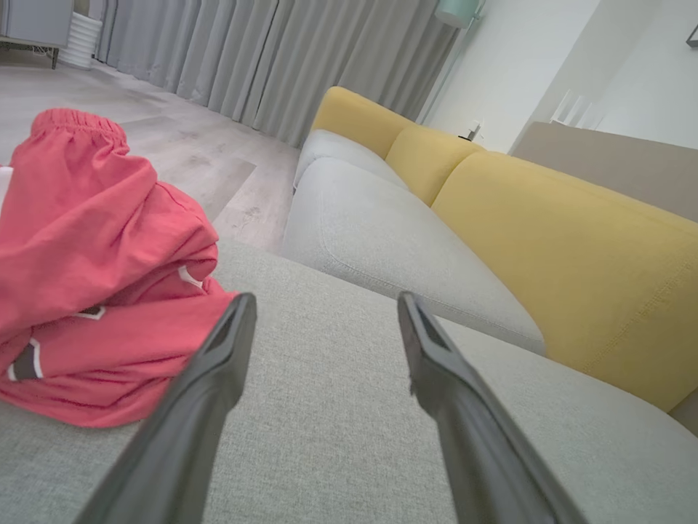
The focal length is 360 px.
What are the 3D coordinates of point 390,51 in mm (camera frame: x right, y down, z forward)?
(384, -1951, 3368)

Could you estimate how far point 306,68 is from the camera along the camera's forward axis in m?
3.35

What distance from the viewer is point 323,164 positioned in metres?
1.40

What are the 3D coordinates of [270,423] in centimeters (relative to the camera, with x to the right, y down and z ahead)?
(-5.1, 10.5, 22.3)

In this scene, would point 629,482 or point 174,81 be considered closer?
point 629,482

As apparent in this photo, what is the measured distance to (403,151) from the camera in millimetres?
2472

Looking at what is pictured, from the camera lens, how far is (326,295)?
1.334 ft

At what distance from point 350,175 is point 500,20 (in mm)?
2199

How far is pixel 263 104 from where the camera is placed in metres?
3.44

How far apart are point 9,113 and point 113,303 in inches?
71.88

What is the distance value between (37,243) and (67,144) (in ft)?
0.29

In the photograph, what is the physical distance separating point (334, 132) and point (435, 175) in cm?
126.7

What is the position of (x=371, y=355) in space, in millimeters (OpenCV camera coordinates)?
(21, 88, 333)

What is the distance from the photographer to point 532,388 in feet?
1.38

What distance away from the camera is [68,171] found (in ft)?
0.66

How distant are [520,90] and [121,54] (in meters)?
3.34

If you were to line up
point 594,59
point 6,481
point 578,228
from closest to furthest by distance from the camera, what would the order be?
point 6,481
point 578,228
point 594,59

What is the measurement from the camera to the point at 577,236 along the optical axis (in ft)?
2.91

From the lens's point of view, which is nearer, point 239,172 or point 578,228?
point 578,228

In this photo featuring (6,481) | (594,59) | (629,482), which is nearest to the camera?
(6,481)

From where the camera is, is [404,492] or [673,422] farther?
[673,422]

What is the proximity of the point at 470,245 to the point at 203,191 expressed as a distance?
112.9 centimetres

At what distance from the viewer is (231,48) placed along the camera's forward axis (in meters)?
3.20
